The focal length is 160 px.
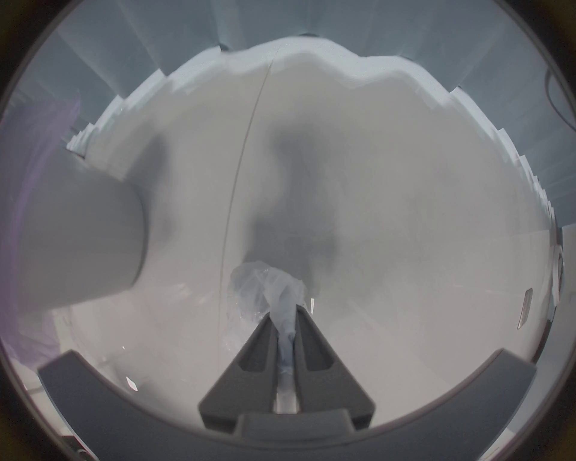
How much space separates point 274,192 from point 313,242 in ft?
0.229

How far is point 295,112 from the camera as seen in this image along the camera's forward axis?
0.606ft

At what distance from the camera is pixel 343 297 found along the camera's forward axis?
0.496 feet

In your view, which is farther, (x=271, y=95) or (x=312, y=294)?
(x=271, y=95)

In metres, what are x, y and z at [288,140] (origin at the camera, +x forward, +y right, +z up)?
(0.179, 0.001, 0.112)

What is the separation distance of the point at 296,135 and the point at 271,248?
0.471 feet

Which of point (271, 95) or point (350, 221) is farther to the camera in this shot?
point (271, 95)

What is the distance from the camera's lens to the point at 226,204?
0.174 m

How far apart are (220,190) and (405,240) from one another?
0.742 feet

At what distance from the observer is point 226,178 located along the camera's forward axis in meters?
0.178

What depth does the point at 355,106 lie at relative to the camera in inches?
7.11

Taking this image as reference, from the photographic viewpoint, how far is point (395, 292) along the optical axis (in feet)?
0.480

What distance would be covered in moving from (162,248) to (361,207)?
0.836ft

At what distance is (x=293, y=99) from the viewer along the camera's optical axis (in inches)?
7.44

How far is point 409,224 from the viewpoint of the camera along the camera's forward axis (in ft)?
0.504

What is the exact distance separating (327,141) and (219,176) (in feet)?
0.465

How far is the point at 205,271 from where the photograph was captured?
165mm

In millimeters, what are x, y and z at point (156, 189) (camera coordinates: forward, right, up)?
(185, -194, 60)

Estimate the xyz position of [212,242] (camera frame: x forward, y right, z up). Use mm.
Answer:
(169, -87, -14)

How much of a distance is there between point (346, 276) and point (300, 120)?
20.3cm
